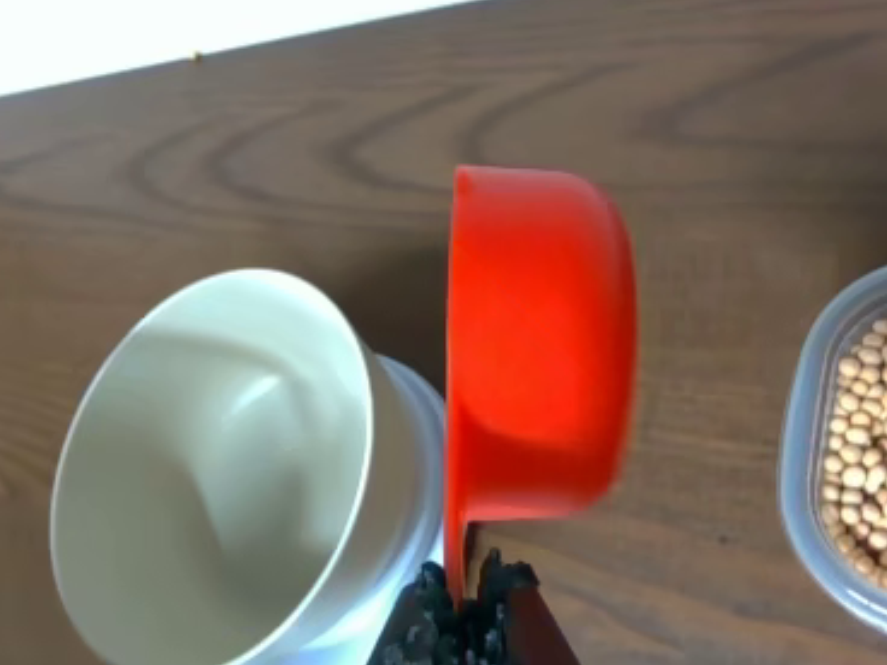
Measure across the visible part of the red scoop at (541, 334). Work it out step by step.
Physical size ≈ 4.6 cm
Edge pixels: (540, 520), (543, 173)
Apparent size = √((543 - 540)² + (520 - 173)²) = 347 px
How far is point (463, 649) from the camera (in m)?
0.082
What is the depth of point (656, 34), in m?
0.409
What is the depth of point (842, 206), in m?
0.333
